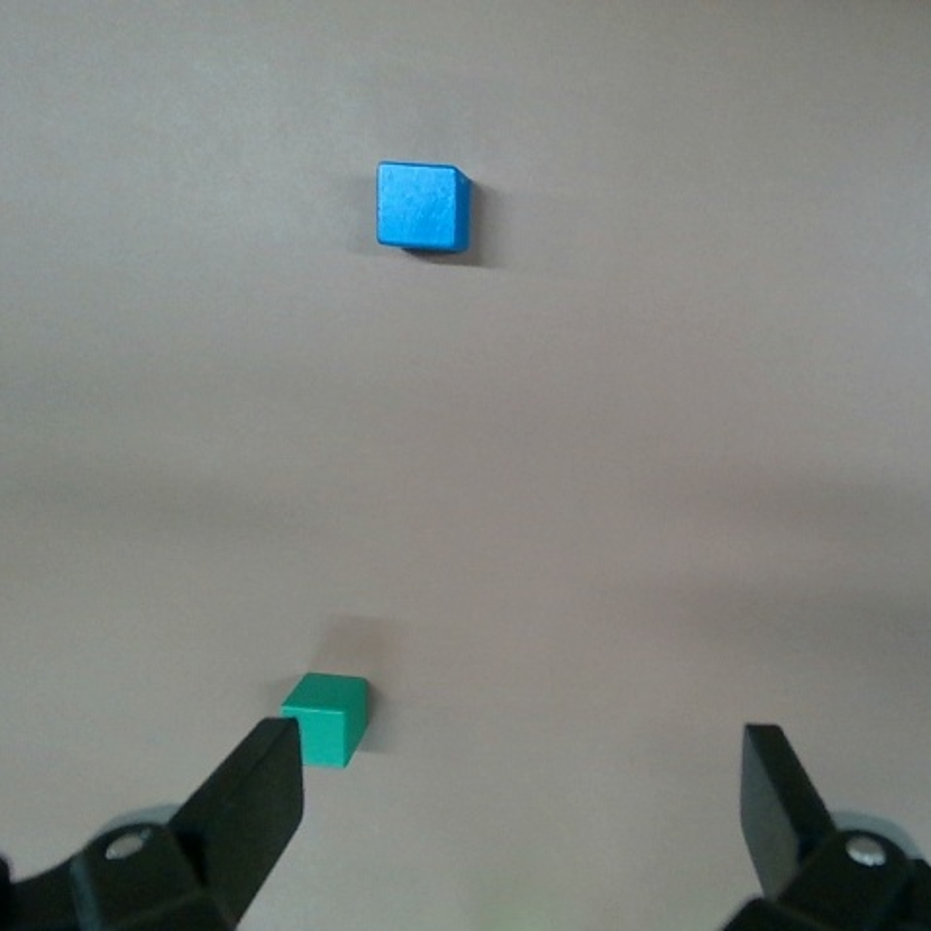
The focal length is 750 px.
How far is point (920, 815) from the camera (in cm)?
60.7
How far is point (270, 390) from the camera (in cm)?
54.0
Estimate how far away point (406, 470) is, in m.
0.551
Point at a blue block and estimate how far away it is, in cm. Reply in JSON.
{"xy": [421, 198], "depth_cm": 46.2}
